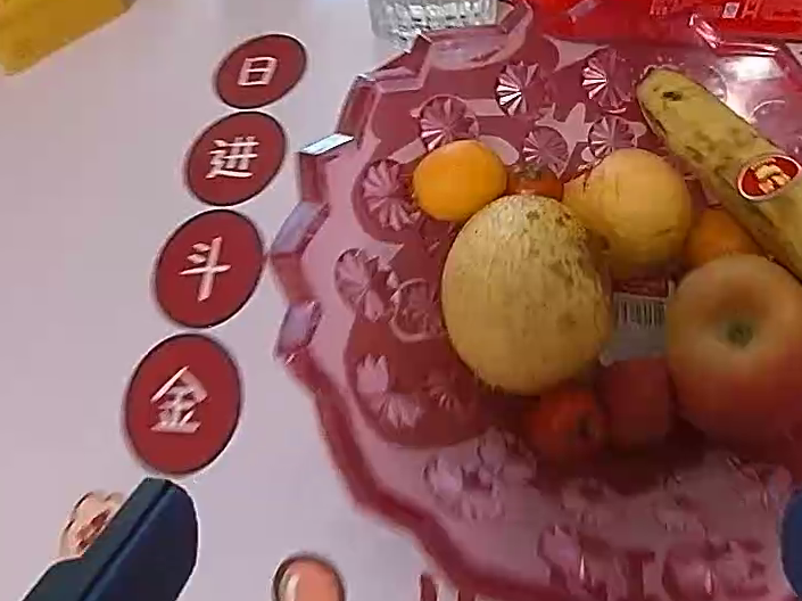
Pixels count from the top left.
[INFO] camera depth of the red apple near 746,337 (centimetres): 22.8
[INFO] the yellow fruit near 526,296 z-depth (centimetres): 22.5
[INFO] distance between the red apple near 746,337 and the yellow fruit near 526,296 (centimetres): 7.8
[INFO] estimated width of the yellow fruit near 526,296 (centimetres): 5.5
